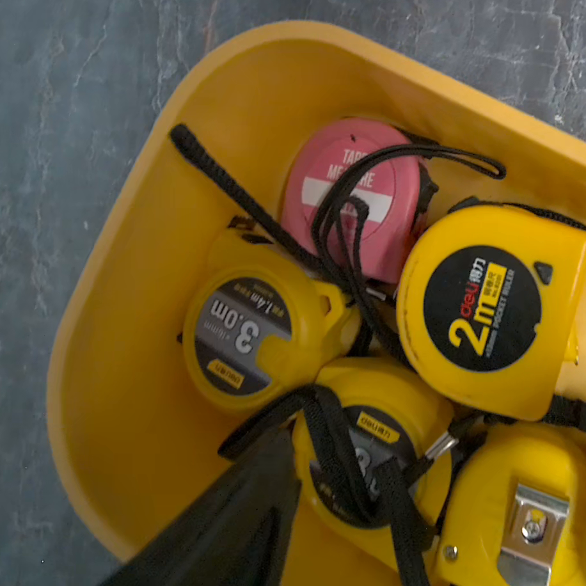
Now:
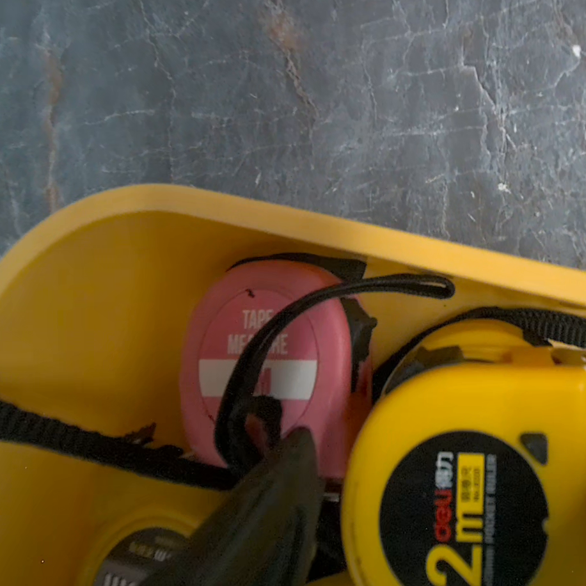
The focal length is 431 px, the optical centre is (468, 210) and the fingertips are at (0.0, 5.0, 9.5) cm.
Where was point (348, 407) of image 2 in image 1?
[407, 238]
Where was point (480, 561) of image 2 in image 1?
[486, 337]
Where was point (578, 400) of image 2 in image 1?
[581, 252]
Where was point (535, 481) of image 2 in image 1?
[536, 295]
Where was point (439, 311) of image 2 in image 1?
[486, 196]
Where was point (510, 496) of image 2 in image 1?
[517, 301]
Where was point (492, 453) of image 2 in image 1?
[512, 269]
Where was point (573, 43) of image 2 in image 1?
out of view
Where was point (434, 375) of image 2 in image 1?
[486, 208]
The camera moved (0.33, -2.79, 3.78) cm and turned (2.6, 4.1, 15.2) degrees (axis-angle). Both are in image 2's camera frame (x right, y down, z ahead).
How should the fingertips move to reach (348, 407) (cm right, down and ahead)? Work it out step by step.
Match in image 1: (407, 238)
Lens distortion: small
Corrected for the turn = (407, 238) rotated by (-2.6, -4.1, -15.2) degrees = (387, 277)
Disparity in y = 277 - 407 = -130 px
Pixels from centre = 277 - 210 = 67 px
Depth = (focal length * move down - pixels from centre * move ahead) / disparity = (431 * (-2.79) - 67 * 3.78) / (-130) = (-1202.49 - 253.26) / (-130) = -1455.75 / (-130) = 11.2 cm
Right of the camera ~ -3.1 cm
Down from the camera ~ 4.8 cm
Offset = (right, down, depth) - fingertips = (-3.1, 4.8, 11.2) - (0.0, 5.0, 9.5) = (-3.1, -0.2, 1.7) cm
Between the fingers? no
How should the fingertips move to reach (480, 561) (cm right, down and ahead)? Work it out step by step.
Match in image 1: (486, 337)
Lens distortion: small
Corrected for the turn = (486, 337) rotated by (-2.6, -4.1, -15.2) degrees = (491, 353)
Disparity in y = 353 - 561 = -208 px
Pixels from centre = 353 - 210 = 143 px
Depth = (focal length * move down - pixels from centre * move ahead) / disparity = (431 * (-2.79) - 143 * 3.78) / (-208) = (-1202.49 - 540.54) / (-208) = -1743.03 / (-208) = 8.4 cm
Right of the camera ~ 0.2 cm
Down from the camera ~ 6.4 cm
Offset = (right, down, depth) - fingertips = (0.2, 6.4, 8.4) - (0.0, 5.0, 9.5) = (0.2, 1.4, -1.1) cm
Between the fingers? yes
